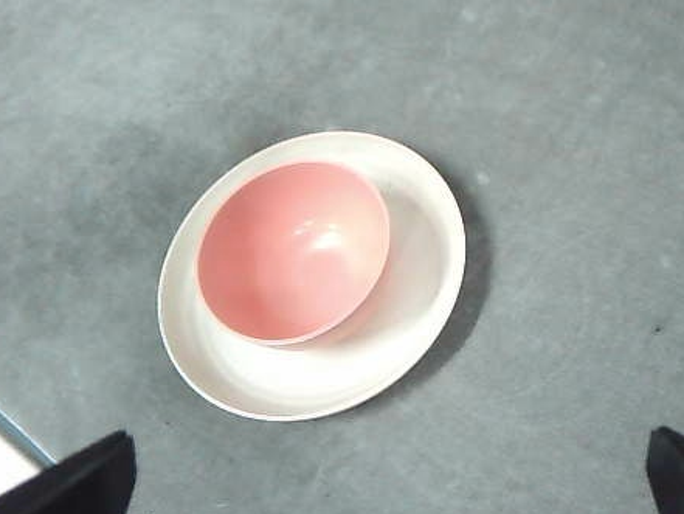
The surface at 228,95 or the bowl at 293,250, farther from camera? The surface at 228,95 is more distant.
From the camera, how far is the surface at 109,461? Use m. Roughly 0.115 m.
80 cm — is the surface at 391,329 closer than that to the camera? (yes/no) Yes.
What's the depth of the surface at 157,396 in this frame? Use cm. It's about 45.7 cm away.
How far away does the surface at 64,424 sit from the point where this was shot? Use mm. 467 mm or so.
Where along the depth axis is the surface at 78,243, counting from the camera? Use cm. The depth is 54.3 cm.
